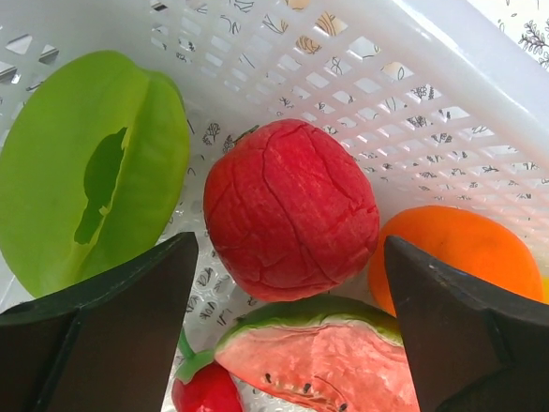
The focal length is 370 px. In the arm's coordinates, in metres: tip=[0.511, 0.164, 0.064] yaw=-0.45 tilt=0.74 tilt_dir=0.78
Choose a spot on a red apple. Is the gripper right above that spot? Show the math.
Red apple: at (289, 208)
Going straight down, the gripper lands at: (289, 244)
Error right in the image ≈ -0.009 m
Error up in the image ≈ 0.021 m
Image right, in the arm's axes = (cos(yaw), sin(yaw)) = (cos(-0.45), sin(-0.45)) = (0.900, -0.435)
Image up, in the arm's axes = (-sin(yaw), cos(yaw)) = (0.435, 0.900)
Move = error right · image right + error up · image up = -0.009 · (0.900, -0.435) + 0.021 · (0.435, 0.900) = (0.001, 0.023) m
New position = tip + move = (0.511, 0.164) + (0.001, 0.023) = (0.512, 0.187) m
Length of the move = √(0.001² + 0.023²) = 0.023 m
Lined up (within 0.02 m)? 0.023 ≥ 0.02, so no
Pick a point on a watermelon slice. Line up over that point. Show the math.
Watermelon slice: at (323, 356)
Going straight down, the gripper lands at: (289, 244)
Error right in the image ≈ 0.017 m
Error up in the image ≈ -0.055 m
Image right, in the arm's axes = (cos(yaw), sin(yaw)) = (cos(-0.45), sin(-0.45)) = (0.900, -0.435)
Image up, in the arm's axes = (-sin(yaw), cos(yaw)) = (0.435, 0.900)
Move = error right · image right + error up · image up = 0.017 · (0.900, -0.435) + (-0.055) · (0.435, 0.900) = (-0.009, -0.057) m
New position = tip + move = (0.511, 0.164) + (-0.009, -0.057) = (0.502, 0.107) m
Length of the move = √((-0.009)² + (-0.057)²) = 0.058 m
Already lined up (within 0.02 m)? 0.058 ≥ 0.02, so no
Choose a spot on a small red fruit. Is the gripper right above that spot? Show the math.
Small red fruit: at (201, 396)
Going straight down, the gripper lands at: (289, 244)
Error right in the image ≈ -0.037 m
Error up in the image ≈ -0.072 m
Image right, in the arm's axes = (cos(yaw), sin(yaw)) = (cos(-0.45), sin(-0.45)) = (0.900, -0.435)
Image up, in the arm's axes = (-sin(yaw), cos(yaw)) = (0.435, 0.900)
Move = error right · image right + error up · image up = -0.037 · (0.900, -0.435) + (-0.072) · (0.435, 0.900) = (-0.065, -0.049) m
New position = tip + move = (0.511, 0.164) + (-0.065, -0.049) = (0.446, 0.115) m
Length of the move = √((-0.065)² + (-0.049)²) = 0.081 m
Lined up (within 0.02 m)? 0.081 ≥ 0.02, so no
